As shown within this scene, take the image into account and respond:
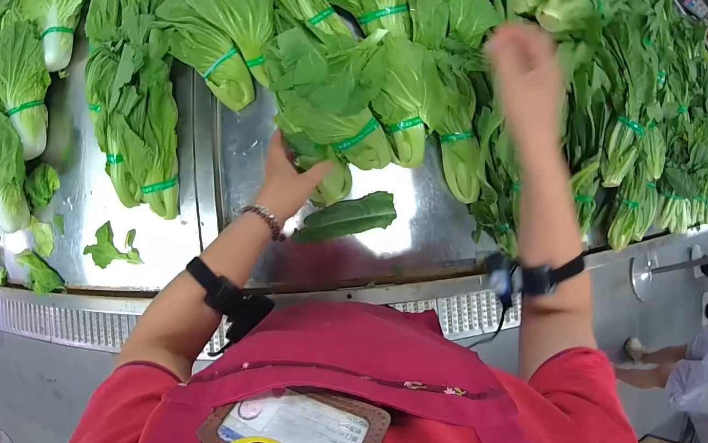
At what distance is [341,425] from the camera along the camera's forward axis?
17.2cm

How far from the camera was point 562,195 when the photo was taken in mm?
293

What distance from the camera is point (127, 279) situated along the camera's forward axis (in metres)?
0.502

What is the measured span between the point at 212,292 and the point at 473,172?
39.9 cm

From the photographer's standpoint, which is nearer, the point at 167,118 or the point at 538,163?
the point at 538,163

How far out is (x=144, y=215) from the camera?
0.496m

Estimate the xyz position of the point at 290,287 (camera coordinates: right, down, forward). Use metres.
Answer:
(-0.103, 0.109, 0.541)

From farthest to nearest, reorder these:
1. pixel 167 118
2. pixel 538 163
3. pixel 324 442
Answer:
pixel 167 118, pixel 538 163, pixel 324 442

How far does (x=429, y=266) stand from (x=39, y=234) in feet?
2.593

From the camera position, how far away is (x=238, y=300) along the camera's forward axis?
1.186 ft

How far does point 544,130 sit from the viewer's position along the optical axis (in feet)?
0.907

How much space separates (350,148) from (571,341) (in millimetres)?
365

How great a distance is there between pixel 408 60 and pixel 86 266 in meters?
0.671

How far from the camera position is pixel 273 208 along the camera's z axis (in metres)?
0.385

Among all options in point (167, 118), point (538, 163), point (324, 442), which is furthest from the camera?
point (167, 118)

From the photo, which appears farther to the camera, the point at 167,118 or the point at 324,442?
the point at 167,118

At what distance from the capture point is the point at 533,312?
0.337 metres

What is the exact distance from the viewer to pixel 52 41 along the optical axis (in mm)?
380

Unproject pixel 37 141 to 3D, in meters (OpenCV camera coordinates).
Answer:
(-0.608, -0.148, 0.420)

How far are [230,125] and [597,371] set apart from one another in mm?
591

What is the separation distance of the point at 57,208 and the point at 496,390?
30.00 inches

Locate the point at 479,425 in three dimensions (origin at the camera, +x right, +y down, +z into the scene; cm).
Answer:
(8.5, 13.5, 18.3)
